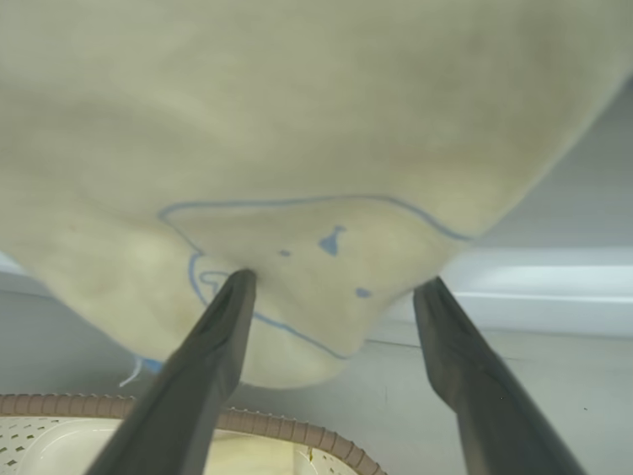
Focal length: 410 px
Check whether the distance from the camera to the surface at (445, 446) exceeds 21 cm. Yes or no?
Answer: Yes.
Determine whether the surface at (26, 435) or the surface at (595, 467) is closer to the camera.
Answer: The surface at (26, 435).
what is distance of the surface at (396, 402) to the camera
Answer: 37.3 cm.
How much distance separates the camera from the surface at (603, 472)?
Answer: 37.9 cm.
The surface at (595, 467) and the surface at (603, 472): distance?
Answer: 0.9 cm.
What's the 3D distance the surface at (445, 446) to the surface at (26, 435)?
Answer: 32.9 cm.
